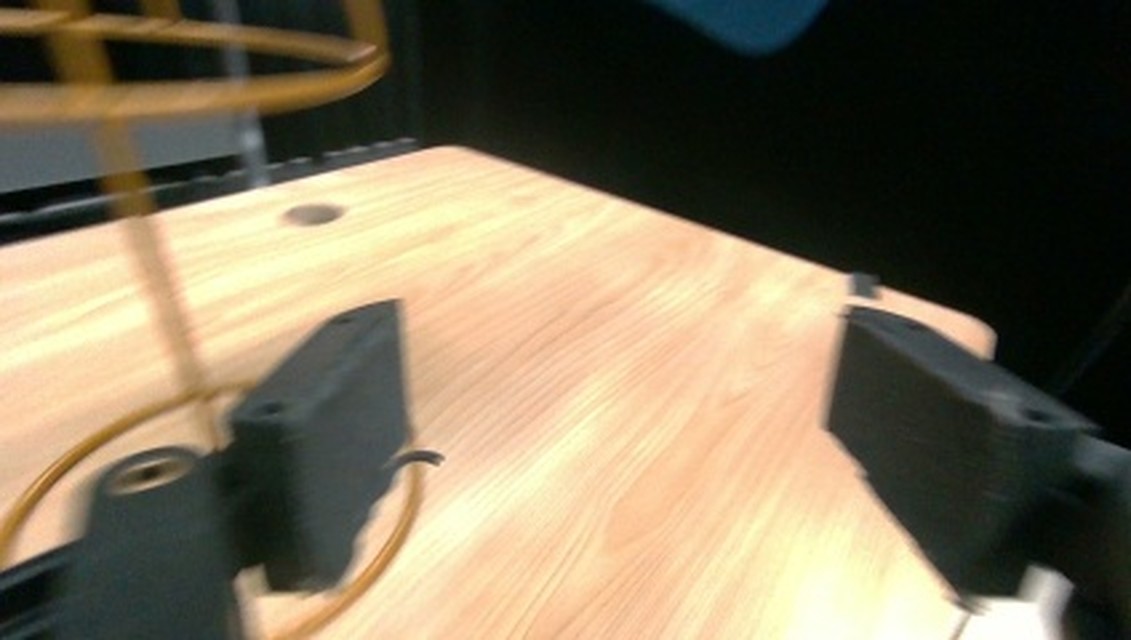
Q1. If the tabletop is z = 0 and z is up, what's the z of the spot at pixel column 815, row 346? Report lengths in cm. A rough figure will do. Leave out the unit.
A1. 0

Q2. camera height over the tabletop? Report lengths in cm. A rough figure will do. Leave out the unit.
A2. 21

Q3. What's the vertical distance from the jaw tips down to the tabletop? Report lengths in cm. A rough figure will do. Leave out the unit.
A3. 15

